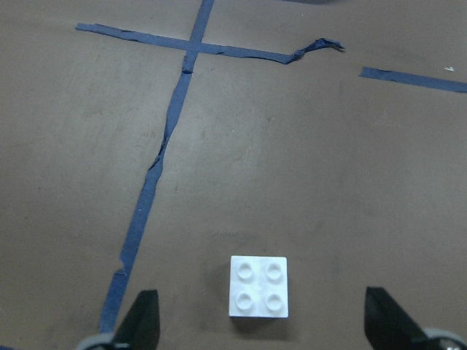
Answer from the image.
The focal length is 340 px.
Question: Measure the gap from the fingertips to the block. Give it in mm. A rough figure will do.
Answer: 27 mm.

